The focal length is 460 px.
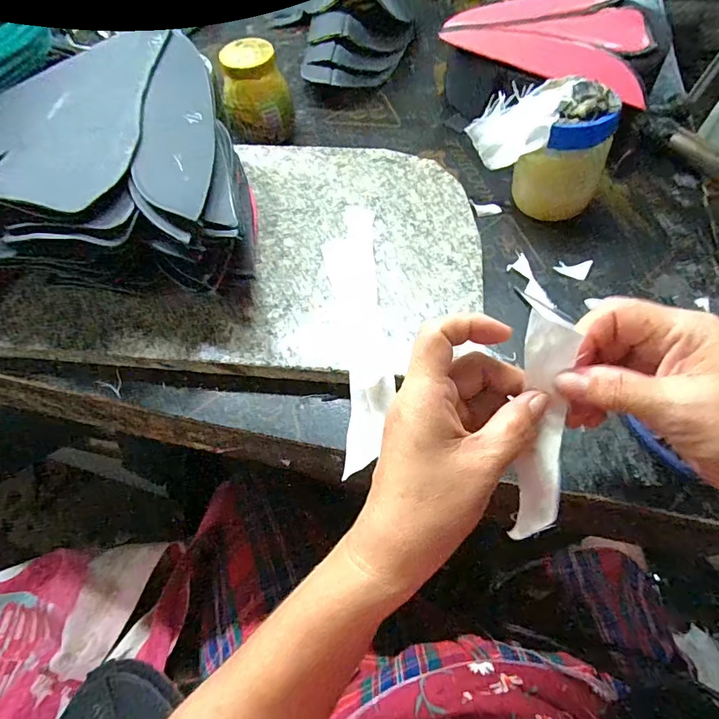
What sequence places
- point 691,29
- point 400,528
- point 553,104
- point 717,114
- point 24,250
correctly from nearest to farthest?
1. point 400,528
2. point 24,250
3. point 553,104
4. point 717,114
5. point 691,29

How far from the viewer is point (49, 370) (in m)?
0.366

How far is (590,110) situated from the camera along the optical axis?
357mm

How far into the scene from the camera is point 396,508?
210 millimetres

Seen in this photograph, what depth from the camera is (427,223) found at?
1.365 ft

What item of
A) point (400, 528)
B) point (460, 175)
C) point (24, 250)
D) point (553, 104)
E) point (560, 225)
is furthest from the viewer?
point (460, 175)

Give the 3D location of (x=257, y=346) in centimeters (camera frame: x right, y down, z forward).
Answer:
(-7.9, -1.0, 35.4)

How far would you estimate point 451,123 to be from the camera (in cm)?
53.3

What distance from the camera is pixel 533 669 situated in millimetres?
313

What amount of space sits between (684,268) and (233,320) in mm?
388

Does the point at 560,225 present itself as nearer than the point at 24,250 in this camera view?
No

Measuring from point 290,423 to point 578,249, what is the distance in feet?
0.981

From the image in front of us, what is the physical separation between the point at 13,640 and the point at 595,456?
574 millimetres

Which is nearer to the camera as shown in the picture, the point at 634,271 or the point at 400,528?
the point at 400,528

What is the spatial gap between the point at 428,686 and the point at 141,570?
0.327 metres

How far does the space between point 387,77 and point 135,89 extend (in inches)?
13.03

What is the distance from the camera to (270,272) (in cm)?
39.3

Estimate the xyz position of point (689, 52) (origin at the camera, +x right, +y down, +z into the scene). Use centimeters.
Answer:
(152.3, -141.7, 210.1)

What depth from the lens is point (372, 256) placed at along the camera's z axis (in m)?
0.396

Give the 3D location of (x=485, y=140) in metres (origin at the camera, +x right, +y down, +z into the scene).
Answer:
(0.116, -0.202, 0.420)

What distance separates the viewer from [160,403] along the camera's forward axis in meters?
0.353

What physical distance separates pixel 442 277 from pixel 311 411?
0.155 m

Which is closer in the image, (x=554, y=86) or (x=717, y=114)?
(x=554, y=86)
